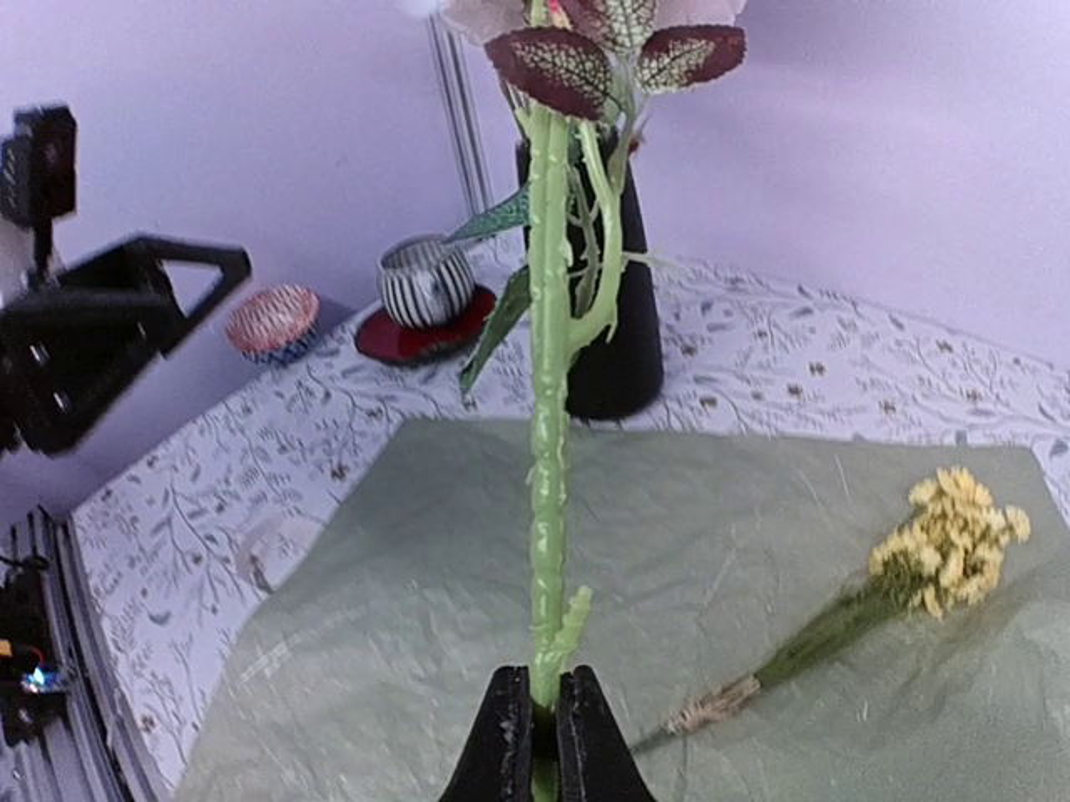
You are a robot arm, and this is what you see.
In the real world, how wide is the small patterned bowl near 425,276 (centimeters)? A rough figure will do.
about 10 cm
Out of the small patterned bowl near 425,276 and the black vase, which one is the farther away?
the small patterned bowl
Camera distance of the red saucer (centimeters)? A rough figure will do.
about 58 cm
